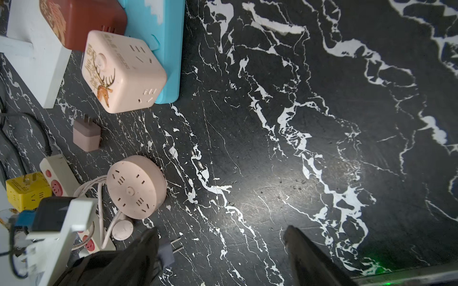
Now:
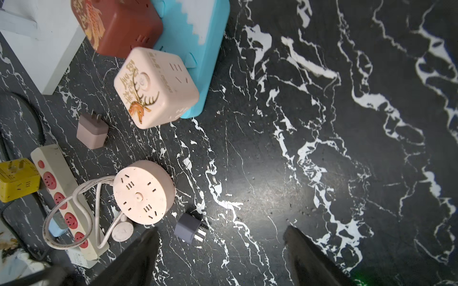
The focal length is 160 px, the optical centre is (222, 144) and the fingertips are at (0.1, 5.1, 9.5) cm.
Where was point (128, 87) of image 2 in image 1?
[92, 73]
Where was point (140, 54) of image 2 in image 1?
[95, 36]
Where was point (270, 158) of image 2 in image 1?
[251, 132]
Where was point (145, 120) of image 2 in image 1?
[110, 102]
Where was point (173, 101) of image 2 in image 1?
[132, 77]
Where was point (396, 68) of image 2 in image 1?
[367, 5]
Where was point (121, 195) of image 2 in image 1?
[114, 191]
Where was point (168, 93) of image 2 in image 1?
[124, 69]
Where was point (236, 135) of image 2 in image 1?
[214, 114]
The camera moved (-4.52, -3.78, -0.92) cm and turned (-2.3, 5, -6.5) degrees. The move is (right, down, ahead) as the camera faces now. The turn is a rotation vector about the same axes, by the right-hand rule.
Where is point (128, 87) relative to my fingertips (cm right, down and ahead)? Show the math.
Match in image 1: (92, 73)
Lens distortion: small
With the camera's turn undone = (92, 73) rotated by (2.3, -5, 6.5) degrees = (74, 42)
Disparity in x = 74 − 128 = -54 px
Pixels from centre = 74 − 222 = -148 px
Depth = (focal length × move right − pixels from centre × move ahead) / disparity = (160 × (-4.52) − (-148) × (-0.92)) / (-54) = (-723.2 − 136.16) / (-54) = -859.36 / (-54) = 15.9 cm
Right of the camera ≈ -9.3 cm
Down from the camera ≈ -5.3 cm
From the fingertips = (right, down, depth) − fingertips = (-9.3, -5.3, 15.9) − (0.1, 5.1, 9.5) = (-9.4, -10.4, 6.4) cm
Between the fingers? no
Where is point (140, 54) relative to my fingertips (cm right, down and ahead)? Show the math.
Match in image 1: (95, 36)
Lens distortion: small
With the camera's turn undone = (95, 36) rotated by (2.3, -5, 6.5) degrees = (81, 1)
Disparity in x = 81 − 140 = -59 px
Pixels from centre = 81 − 222 = -141 px
Depth = (focal length × move right − pixels from centre × move ahead) / disparity = (160 × (-4.52) − (-141) × (-0.92)) / (-59) = (-723.2 − 129.72) / (-59) = -852.92 / (-59) = 14.5 cm
Right of the camera ≈ -7.4 cm
Down from the camera ≈ -7.7 cm
From the fingertips = (right, down, depth) − fingertips = (-7.4, -7.7, 14.5) − (0.1, 5.1, 9.5) = (-7.5, -12.8, 5.0) cm
Between the fingers? no
